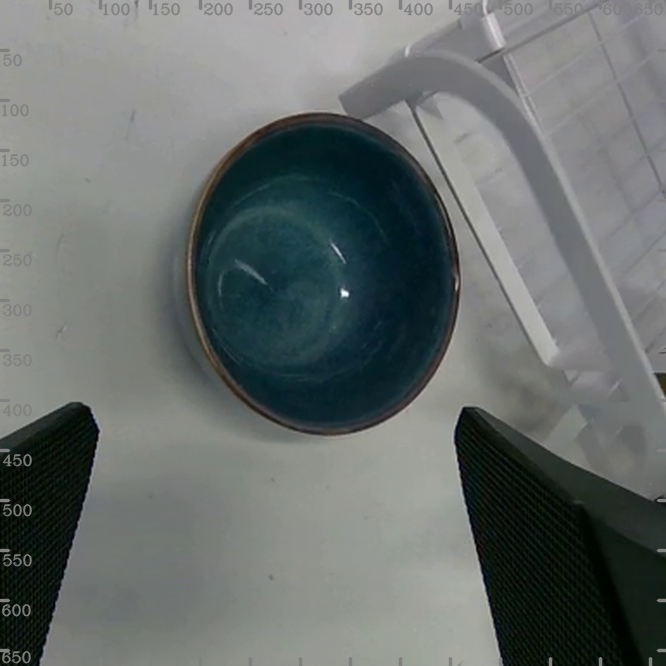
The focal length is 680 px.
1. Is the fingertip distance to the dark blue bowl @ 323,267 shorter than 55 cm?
Yes.
